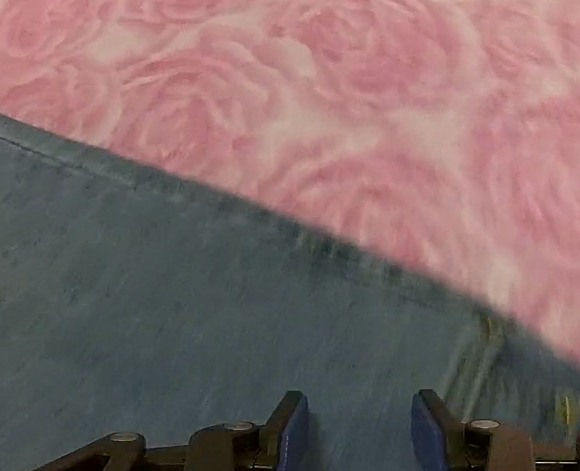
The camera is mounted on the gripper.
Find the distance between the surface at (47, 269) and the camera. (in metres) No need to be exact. 0.20 m
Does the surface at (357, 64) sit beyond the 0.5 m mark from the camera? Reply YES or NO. NO
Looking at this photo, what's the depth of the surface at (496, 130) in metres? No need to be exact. 0.22 m
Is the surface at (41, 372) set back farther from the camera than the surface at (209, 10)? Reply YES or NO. NO
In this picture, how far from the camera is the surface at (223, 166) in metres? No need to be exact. 0.22 m
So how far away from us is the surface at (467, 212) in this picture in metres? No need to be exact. 0.21 m
